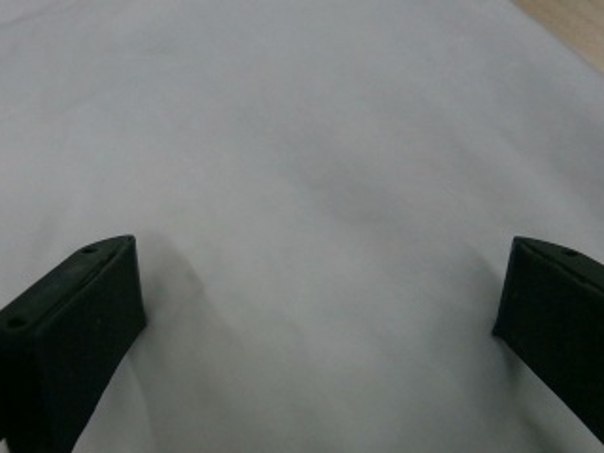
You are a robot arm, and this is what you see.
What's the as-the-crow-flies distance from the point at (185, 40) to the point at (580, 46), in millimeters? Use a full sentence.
The estimated distance from the point at (580, 46) to the point at (185, 40) is 146 millimeters.
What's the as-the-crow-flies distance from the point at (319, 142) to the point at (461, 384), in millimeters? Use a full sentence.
The estimated distance from the point at (461, 384) to the point at (319, 142) is 82 millimeters.
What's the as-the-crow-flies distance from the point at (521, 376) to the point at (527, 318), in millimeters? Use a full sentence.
The estimated distance from the point at (527, 318) to the point at (521, 376) is 24 millimeters.
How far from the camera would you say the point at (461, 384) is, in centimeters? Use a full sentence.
The estimated depth of the point at (461, 384) from the camera is 11.0 centimeters.
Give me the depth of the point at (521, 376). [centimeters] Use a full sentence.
The depth of the point at (521, 376) is 10.1 centimeters.
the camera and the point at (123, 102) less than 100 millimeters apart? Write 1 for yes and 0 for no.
0
